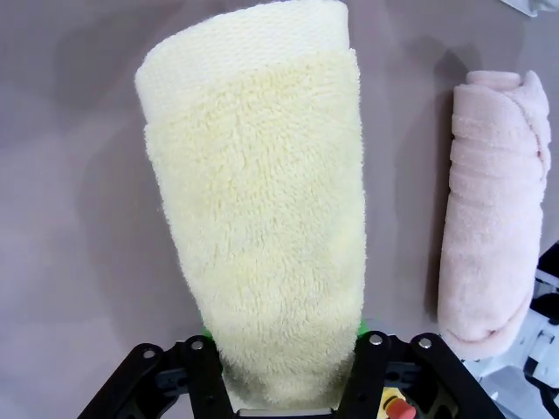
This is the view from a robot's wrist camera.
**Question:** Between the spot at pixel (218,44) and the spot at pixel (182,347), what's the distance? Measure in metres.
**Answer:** around 0.099 metres

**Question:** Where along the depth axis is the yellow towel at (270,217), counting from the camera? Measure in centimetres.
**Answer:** around 8.3 centimetres

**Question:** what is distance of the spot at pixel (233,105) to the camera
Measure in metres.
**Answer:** around 0.074 metres

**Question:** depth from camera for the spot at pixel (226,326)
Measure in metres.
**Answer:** around 0.098 metres

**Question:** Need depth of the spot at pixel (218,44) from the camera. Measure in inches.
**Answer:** around 2.7 inches

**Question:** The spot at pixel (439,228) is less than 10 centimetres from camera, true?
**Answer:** no

